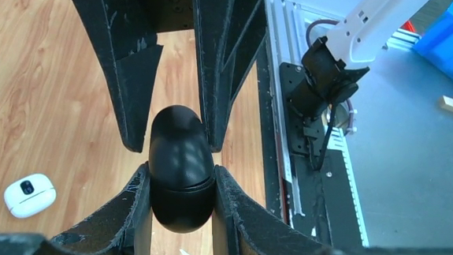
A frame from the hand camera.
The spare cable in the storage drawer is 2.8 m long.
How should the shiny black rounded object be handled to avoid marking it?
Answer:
Grip it gently with soft, clean pads so its glossy surface doesn't get scratched.
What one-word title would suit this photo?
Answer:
Robotics
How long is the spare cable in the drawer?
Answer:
The spare cable is 2.8 m long.
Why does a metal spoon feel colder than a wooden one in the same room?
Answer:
Metal conducts heat away from your hand faster than wood does.
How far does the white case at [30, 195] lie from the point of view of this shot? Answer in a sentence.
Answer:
The camera sees the white case at [30, 195] at a depth of 39.2 centimetres.
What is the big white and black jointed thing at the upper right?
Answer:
A robot arm
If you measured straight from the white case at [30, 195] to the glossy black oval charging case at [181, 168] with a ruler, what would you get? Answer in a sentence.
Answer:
The 3D distance between the white case at [30, 195] and the glossy black oval charging case at [181, 168] comes to 33.6 centimetres.
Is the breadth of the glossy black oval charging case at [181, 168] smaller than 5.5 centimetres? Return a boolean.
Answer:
true
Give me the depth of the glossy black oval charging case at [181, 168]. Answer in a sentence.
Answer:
The range from the camera to the glossy black oval charging case at [181, 168] is 11.5 centimetres.
